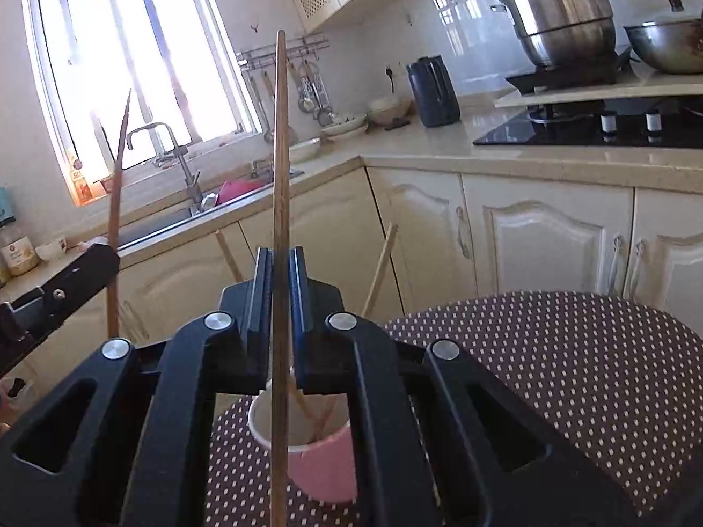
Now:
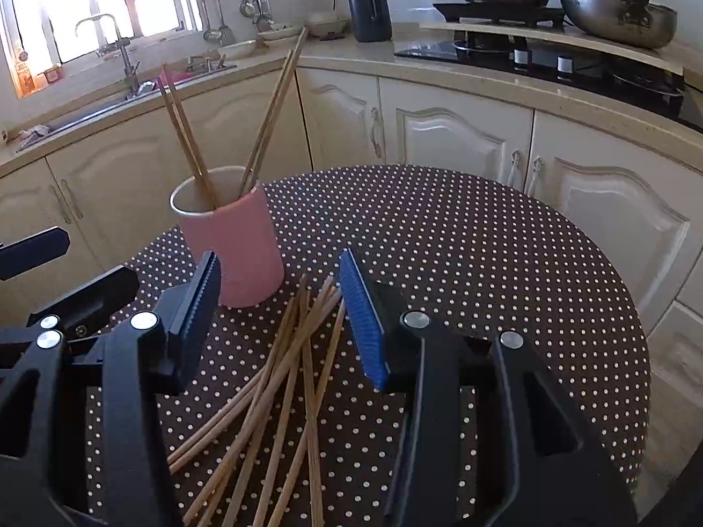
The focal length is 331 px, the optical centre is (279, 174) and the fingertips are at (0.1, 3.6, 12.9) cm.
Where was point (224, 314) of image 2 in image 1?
[304, 504]
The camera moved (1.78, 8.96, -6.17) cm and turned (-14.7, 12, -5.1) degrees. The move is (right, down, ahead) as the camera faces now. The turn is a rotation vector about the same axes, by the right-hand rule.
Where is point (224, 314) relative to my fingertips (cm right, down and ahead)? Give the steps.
Match in image 1: (304, 504)
Lens distortion: too large to triangulate
Depth ≈ 28.1 cm
Right of the camera ≈ -5.1 cm
Down from the camera ≈ 12.8 cm
Offset = (right, down, depth) - fingertips = (-5.1, 12.8, 28.1) - (0.1, 3.6, 12.9) = (-5.2, 9.2, 15.2) cm
Between the fingers? no
